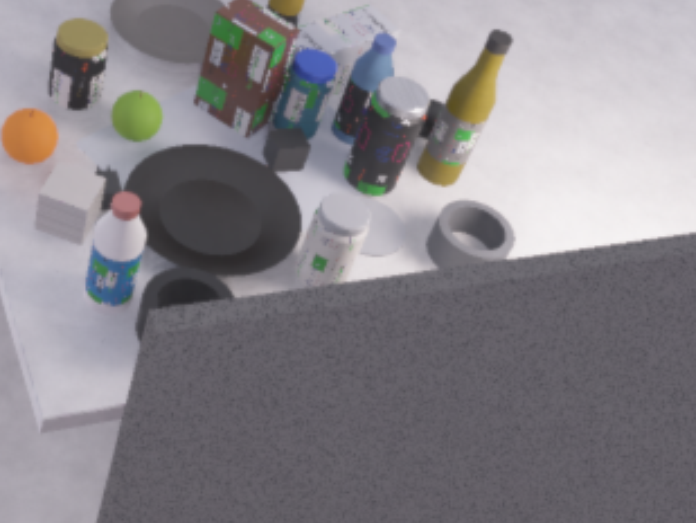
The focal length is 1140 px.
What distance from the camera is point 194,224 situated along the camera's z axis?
4.626 feet

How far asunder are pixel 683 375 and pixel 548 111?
70.5cm

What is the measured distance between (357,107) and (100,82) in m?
0.345

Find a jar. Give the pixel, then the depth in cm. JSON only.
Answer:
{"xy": [305, 91], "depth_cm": 150.6}

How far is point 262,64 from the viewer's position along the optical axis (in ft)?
4.808

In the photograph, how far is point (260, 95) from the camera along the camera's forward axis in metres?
1.496

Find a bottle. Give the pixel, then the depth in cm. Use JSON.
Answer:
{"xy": [116, 255], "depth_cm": 121.1}

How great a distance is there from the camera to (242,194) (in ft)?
4.818

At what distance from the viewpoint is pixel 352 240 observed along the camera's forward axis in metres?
1.334

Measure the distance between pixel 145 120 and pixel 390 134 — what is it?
1.021 ft

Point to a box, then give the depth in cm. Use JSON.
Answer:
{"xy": [244, 66], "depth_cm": 148.3}

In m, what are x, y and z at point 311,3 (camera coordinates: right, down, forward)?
(-0.059, -0.404, 1.807)

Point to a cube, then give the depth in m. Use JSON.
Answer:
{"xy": [68, 204], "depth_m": 1.295}

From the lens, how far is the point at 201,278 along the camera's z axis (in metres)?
1.295

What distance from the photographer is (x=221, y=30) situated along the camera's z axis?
57.86 inches

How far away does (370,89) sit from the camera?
1.531 metres

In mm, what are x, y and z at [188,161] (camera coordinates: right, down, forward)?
(-207, -130, 1469)

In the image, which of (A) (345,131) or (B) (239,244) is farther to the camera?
(A) (345,131)

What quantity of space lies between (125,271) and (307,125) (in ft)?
1.362
